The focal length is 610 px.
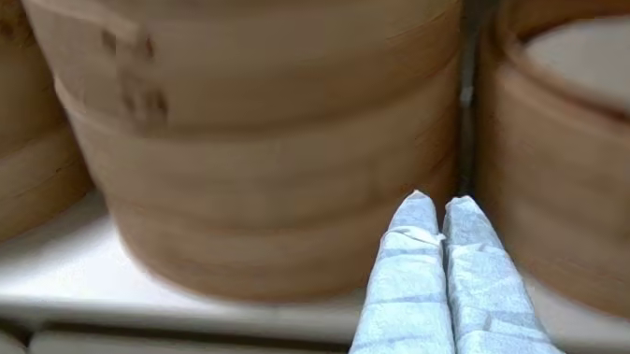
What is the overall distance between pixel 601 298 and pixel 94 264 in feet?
1.176

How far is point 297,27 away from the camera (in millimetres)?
306

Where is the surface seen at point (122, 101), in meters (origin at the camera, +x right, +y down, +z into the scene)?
(-0.101, -0.039, 0.342)

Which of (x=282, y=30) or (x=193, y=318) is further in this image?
(x=193, y=318)

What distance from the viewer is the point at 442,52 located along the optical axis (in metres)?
0.370

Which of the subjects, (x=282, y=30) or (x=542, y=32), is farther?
(x=542, y=32)

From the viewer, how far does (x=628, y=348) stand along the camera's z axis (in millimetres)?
349

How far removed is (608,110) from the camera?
0.304m

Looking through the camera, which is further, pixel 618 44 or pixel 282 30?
pixel 618 44

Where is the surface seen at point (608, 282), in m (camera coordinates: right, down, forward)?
(0.181, 0.064, 0.349)

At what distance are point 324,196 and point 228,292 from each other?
105 millimetres

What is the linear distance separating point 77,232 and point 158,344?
122 mm

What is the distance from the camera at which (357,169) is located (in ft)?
1.181

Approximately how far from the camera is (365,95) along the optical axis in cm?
33.9

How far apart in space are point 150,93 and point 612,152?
0.243 m

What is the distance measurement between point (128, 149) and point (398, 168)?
0.159 m

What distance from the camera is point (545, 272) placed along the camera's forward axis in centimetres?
37.9

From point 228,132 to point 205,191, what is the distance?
46mm

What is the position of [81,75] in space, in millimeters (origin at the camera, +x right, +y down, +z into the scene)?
(-124, -54, 350)

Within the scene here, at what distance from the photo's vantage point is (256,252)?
0.386 meters

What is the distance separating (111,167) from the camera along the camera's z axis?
0.389 m
